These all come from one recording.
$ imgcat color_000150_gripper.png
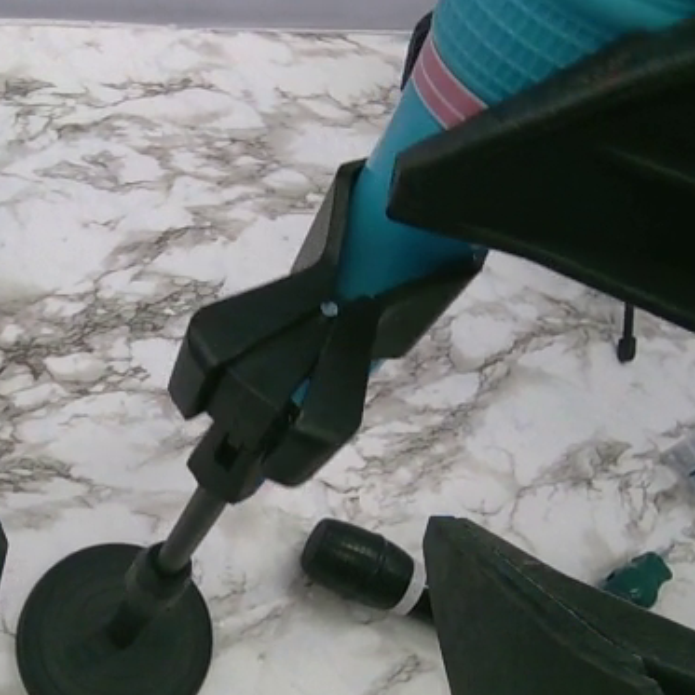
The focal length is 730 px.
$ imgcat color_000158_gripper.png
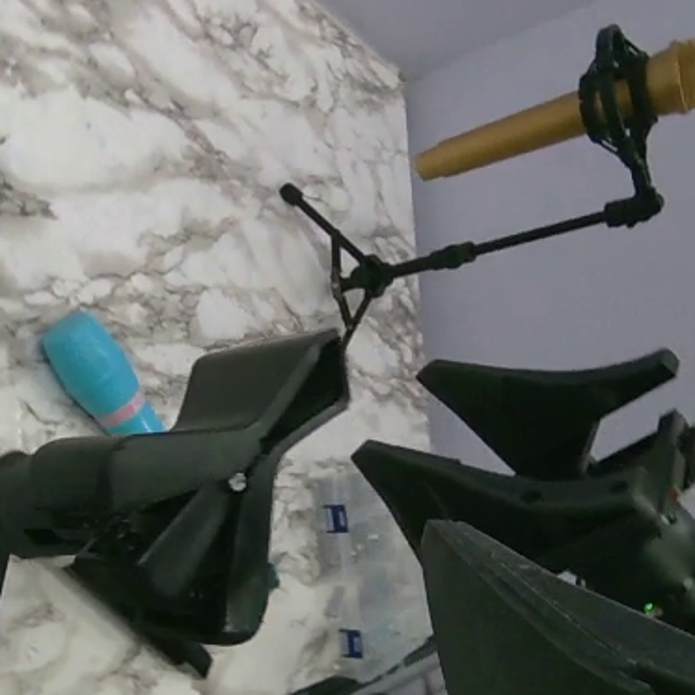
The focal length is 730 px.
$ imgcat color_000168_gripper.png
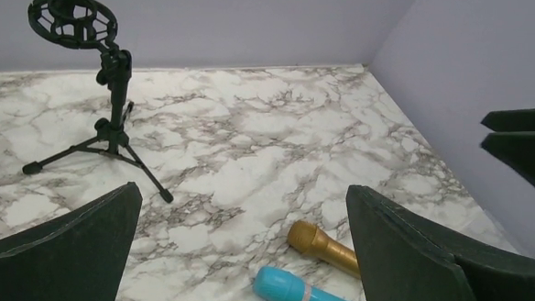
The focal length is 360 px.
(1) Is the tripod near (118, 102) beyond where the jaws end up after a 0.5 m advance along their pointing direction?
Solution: no
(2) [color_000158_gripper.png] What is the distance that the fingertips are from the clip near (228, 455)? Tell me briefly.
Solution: About 0.019 m.
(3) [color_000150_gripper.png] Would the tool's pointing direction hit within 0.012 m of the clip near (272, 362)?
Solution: no
